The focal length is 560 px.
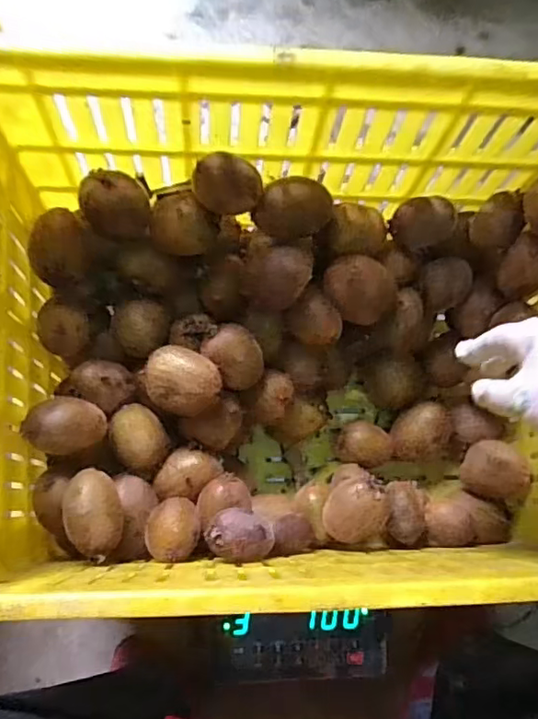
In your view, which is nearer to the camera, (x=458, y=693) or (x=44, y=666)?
(x=458, y=693)

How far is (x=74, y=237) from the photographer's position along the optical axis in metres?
0.482

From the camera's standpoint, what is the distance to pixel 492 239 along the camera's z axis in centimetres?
53.4

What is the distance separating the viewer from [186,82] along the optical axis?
0.416 metres

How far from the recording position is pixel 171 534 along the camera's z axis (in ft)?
1.393

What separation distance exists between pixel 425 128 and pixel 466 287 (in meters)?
0.164

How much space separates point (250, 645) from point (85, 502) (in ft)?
0.888

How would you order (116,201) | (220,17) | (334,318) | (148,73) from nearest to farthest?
(148,73)
(116,201)
(334,318)
(220,17)

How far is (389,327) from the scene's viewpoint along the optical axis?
1.797ft

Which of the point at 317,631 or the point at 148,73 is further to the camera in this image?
the point at 317,631

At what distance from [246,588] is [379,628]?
1.085ft

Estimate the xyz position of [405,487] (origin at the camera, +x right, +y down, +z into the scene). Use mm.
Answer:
(124, 123, 502)

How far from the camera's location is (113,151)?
467mm

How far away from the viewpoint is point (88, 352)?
1.678 ft

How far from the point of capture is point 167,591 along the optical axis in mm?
312

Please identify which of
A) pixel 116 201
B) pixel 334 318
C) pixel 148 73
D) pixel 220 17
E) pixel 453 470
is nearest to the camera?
pixel 148 73

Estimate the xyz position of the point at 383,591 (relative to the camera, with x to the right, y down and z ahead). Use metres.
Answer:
(0.068, 0.142, 0.318)

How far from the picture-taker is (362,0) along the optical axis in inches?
35.62

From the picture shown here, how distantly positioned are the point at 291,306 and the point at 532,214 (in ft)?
0.691

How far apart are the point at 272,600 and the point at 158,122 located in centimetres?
34.1

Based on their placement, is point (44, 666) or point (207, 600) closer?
point (207, 600)

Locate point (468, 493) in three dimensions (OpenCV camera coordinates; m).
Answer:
(0.202, 0.143, 0.557)
